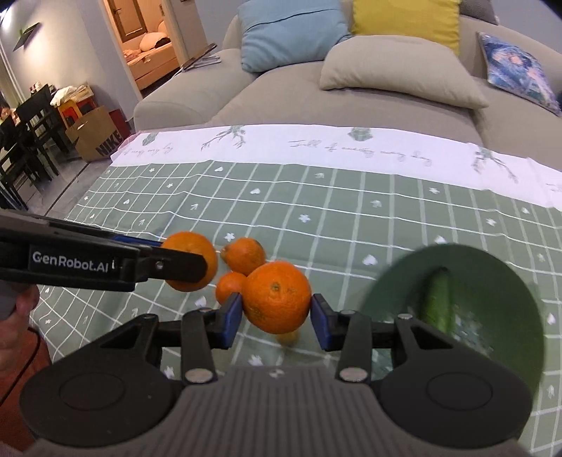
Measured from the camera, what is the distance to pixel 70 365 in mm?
46

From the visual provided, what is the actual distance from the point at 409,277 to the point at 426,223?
13.6 centimetres

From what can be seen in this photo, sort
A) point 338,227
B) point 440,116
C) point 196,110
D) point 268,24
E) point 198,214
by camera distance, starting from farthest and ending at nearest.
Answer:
point 268,24 > point 196,110 > point 440,116 > point 198,214 > point 338,227

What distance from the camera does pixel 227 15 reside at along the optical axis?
40.50 inches

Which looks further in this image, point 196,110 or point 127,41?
point 127,41

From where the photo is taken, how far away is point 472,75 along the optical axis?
2.270 ft

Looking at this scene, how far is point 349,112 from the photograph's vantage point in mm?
533

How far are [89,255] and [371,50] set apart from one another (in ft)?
2.597

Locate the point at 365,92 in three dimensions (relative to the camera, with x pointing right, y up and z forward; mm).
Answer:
(219, 365, 568)

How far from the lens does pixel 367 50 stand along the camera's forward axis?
1.863 feet

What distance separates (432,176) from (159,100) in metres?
0.778

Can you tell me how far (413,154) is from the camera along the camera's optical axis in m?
0.413

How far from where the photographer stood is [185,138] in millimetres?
597

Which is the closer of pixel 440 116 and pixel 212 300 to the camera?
pixel 212 300

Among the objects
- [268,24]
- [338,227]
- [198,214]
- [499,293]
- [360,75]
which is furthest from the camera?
[268,24]

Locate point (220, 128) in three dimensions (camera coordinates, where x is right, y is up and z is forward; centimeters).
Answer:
(-14.1, 26.6, 59.4)

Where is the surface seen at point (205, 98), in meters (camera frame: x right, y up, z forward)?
(-0.224, 0.427, 0.707)

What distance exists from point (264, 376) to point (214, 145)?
557 mm

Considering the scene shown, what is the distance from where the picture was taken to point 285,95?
2.111 ft

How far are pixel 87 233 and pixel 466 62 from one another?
123.6 centimetres

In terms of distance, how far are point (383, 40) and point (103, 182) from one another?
0.914m

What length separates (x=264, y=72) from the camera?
2.880 ft

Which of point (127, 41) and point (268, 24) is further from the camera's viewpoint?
point (127, 41)
